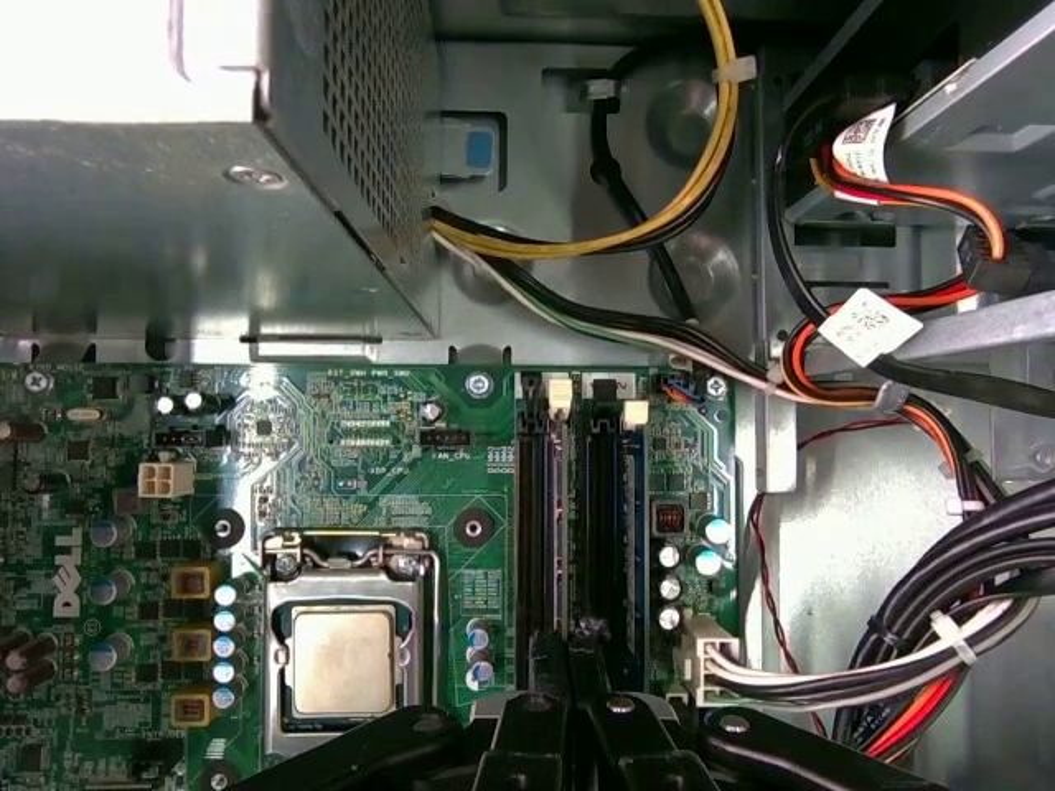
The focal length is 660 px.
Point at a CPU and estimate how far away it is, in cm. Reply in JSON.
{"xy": [342, 658], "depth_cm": 19.0}
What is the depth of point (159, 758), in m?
0.19
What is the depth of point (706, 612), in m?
0.19
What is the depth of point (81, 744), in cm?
19.2
